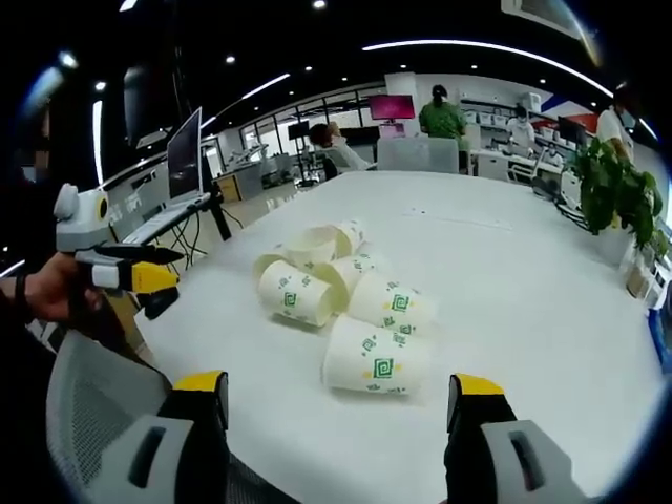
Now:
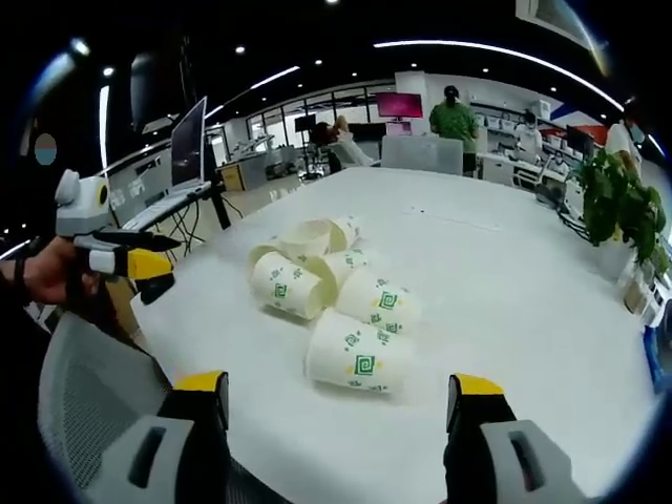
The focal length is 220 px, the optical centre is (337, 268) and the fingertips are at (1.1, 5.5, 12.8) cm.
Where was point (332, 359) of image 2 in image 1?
[348, 365]
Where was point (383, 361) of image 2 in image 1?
[402, 364]
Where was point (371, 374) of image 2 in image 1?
[390, 377]
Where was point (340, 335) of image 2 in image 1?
[356, 340]
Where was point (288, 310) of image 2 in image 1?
[298, 318]
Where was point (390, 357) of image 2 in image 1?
[408, 359]
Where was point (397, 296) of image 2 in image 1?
[409, 298]
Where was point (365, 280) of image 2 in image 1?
[375, 284]
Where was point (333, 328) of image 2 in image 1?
[348, 333]
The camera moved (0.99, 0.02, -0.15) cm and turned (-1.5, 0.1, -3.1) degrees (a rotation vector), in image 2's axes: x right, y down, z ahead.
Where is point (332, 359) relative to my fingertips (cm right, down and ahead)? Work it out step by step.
In image 1: (348, 365)
Lens distortion: too large to triangulate
Estimated depth ≈ 16.8 cm
Right of the camera ≈ -0.5 cm
Down from the camera ≈ 7.4 cm
Offset = (right, down, depth) - fingertips = (-0.5, 7.4, 16.8) - (1.1, 5.5, 12.8) = (-1.6, 1.9, 4.0) cm
Would the fingertips close on that exact spot? no
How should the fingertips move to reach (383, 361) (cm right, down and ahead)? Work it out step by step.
In image 1: (402, 364)
Lens distortion: too large to triangulate
Estimated depth ≈ 16.4 cm
Right of the camera ≈ 3.7 cm
Down from the camera ≈ 7.6 cm
Offset = (right, down, depth) - fingertips = (3.7, 7.6, 16.4) - (1.1, 5.5, 12.8) = (2.6, 2.1, 3.6) cm
Would the fingertips close on that exact spot? no
